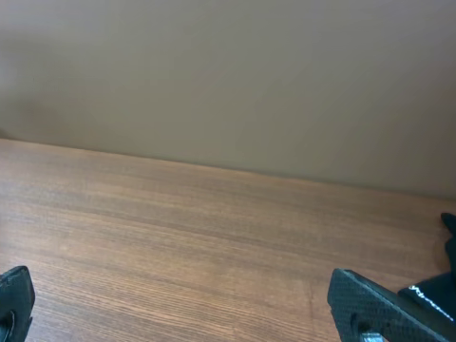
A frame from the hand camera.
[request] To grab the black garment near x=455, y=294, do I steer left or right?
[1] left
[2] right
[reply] 2
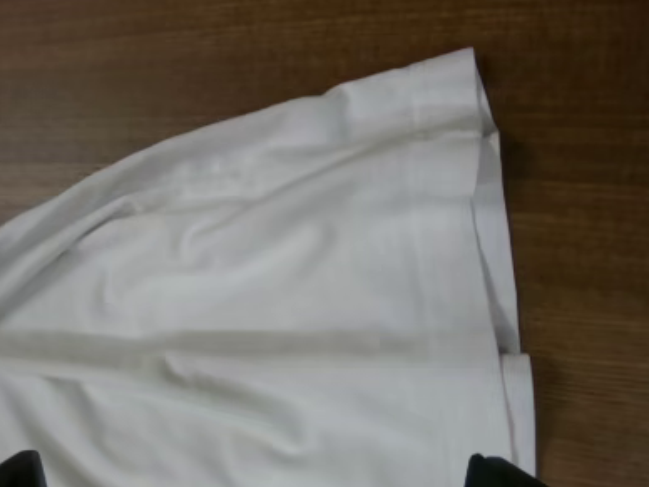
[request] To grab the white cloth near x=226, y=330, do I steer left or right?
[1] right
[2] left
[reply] 2
